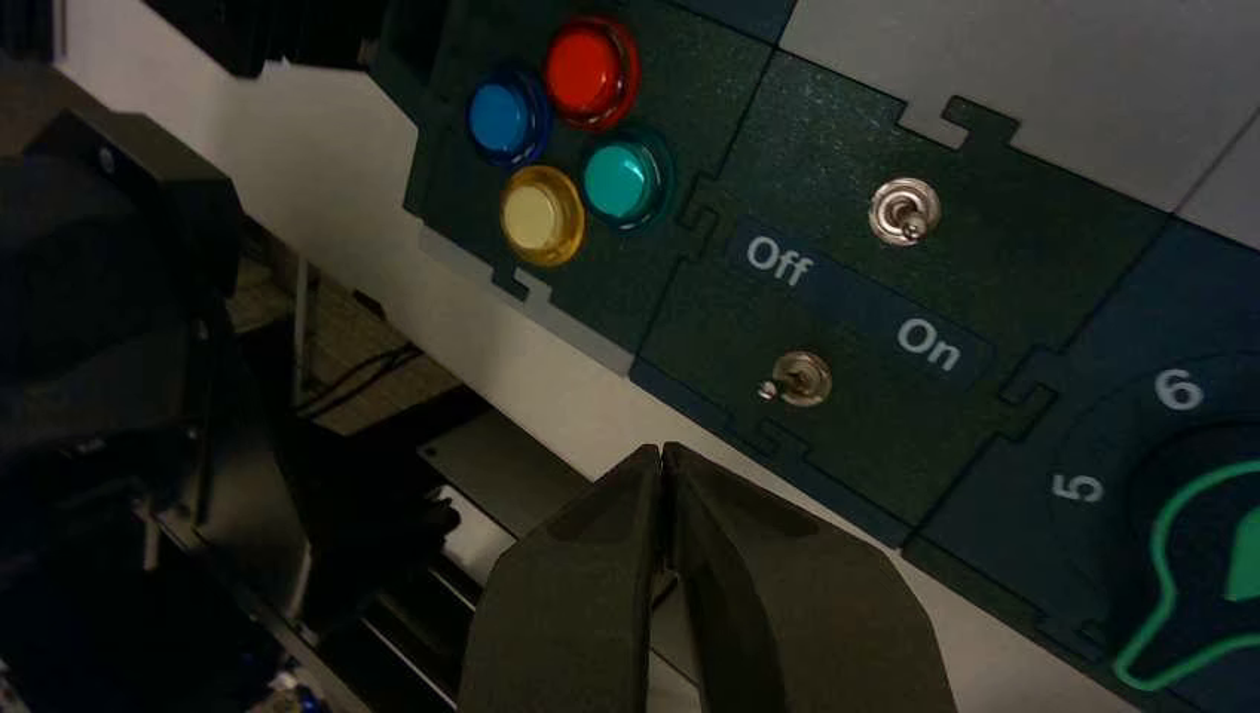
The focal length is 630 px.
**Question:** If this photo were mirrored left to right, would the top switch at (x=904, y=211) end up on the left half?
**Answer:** Yes

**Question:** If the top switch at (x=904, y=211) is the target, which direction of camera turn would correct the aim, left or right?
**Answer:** Right

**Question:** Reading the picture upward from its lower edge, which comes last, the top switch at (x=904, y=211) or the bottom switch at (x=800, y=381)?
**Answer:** The top switch

